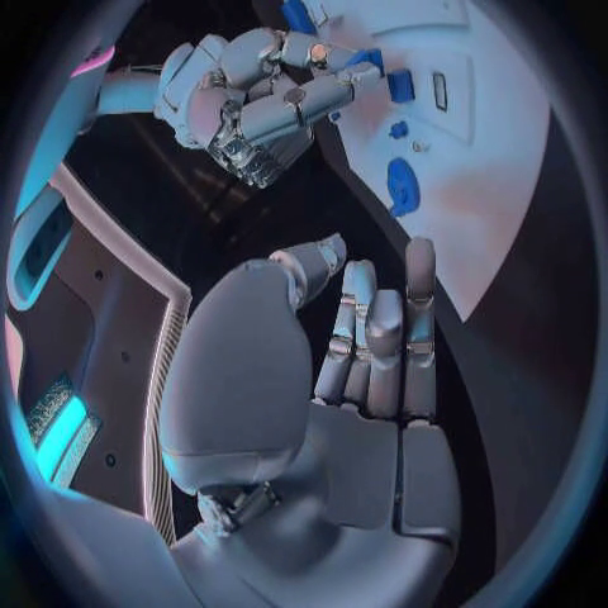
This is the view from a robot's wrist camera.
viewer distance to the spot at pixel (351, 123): 22.6 cm
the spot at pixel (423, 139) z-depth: 10.6 cm
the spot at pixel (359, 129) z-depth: 21.6 cm
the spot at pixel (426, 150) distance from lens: 11.1 cm
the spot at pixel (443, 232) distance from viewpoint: 14.0 cm
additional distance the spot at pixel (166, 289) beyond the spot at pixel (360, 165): 89.0 cm
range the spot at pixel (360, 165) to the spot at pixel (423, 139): 21.8 cm
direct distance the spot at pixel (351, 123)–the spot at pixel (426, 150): 17.9 cm
